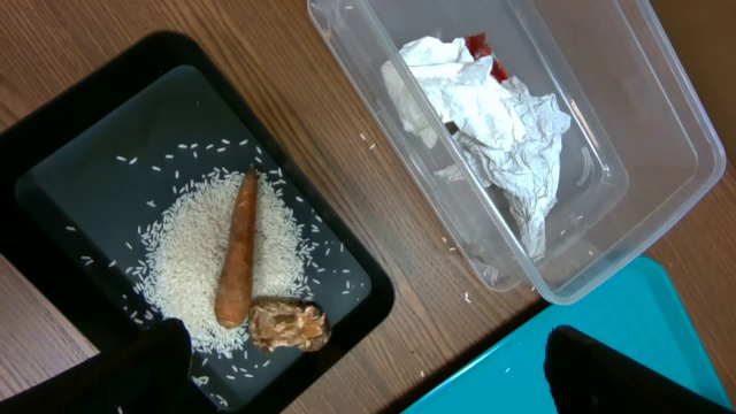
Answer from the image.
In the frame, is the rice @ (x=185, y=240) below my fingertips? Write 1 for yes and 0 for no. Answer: 0
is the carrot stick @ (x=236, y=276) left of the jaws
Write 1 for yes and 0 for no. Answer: 1
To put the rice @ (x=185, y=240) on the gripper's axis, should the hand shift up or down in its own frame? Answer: down
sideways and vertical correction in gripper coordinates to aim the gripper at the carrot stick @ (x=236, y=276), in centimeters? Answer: left by 10.0cm, down by 9.8cm
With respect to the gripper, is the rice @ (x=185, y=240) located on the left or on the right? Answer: left
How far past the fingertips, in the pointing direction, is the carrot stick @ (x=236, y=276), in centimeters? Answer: around 15.9cm
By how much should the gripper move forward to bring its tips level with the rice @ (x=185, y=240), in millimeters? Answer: around 185mm
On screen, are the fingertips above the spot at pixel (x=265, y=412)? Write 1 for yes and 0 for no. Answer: 1
